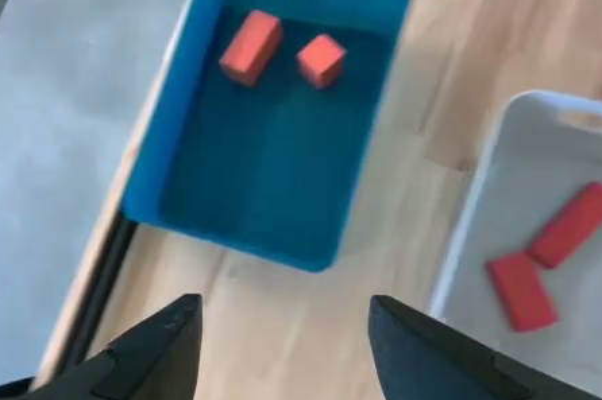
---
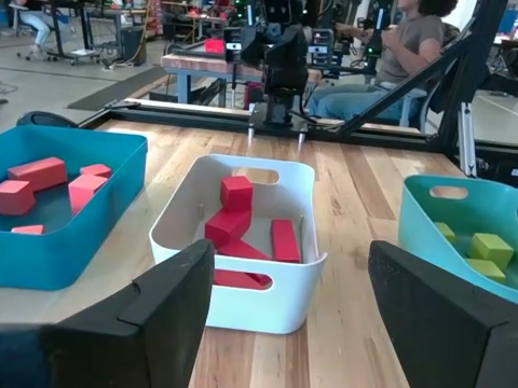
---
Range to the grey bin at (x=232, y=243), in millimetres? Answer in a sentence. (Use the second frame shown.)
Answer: The camera depth at the grey bin at (x=232, y=243) is 369 mm.
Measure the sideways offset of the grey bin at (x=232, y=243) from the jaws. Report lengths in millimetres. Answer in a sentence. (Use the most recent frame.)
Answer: I need to move sideways to line up with the grey bin at (x=232, y=243), and the move is 47 mm left.
